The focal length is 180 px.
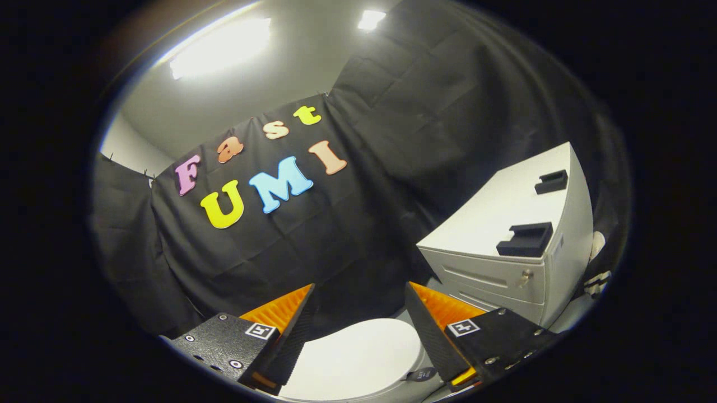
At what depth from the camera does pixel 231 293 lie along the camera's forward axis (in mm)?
751

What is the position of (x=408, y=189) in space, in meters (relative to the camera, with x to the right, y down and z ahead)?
(0.288, -0.143, 1.147)

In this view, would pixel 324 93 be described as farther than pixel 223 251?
Yes

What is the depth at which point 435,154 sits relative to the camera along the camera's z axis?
890 millimetres

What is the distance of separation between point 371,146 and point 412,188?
422mm

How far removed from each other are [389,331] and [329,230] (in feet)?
2.481

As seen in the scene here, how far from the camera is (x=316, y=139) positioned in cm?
122.4

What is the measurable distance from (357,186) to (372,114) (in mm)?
577

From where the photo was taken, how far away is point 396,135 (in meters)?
1.018

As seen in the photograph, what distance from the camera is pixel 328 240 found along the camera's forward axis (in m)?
1.019

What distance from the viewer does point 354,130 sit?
4.061ft

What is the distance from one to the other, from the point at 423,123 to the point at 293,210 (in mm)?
930

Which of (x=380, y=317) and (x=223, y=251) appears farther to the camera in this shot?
(x=380, y=317)

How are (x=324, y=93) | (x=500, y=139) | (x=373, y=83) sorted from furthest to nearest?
(x=324, y=93) > (x=373, y=83) > (x=500, y=139)

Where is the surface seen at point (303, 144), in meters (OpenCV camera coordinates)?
(-0.426, -0.525, 1.187)

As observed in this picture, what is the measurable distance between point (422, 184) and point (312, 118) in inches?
41.12

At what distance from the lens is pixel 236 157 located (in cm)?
104.3

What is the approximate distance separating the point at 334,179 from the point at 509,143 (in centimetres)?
102.6

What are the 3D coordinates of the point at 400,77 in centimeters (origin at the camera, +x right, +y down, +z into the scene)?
(21.1, -87.2, 78.1)

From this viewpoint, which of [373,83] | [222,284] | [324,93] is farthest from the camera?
[324,93]

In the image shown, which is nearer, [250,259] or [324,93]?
[250,259]

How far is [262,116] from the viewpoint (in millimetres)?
1181

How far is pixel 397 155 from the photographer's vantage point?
1070mm
